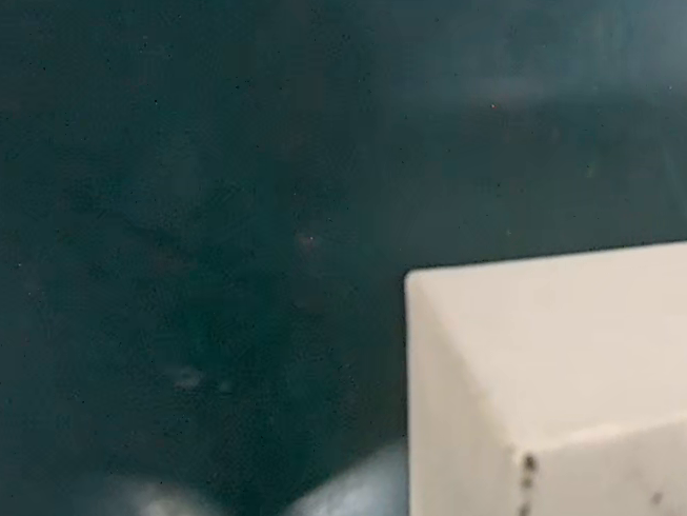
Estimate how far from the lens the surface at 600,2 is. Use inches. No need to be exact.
3 in.
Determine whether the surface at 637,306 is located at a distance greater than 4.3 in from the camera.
No.
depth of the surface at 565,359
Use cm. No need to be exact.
7 cm.
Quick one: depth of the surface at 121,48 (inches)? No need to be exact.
3 in.
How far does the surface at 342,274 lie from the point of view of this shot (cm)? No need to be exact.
9 cm.
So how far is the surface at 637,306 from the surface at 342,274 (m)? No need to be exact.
0.03 m.
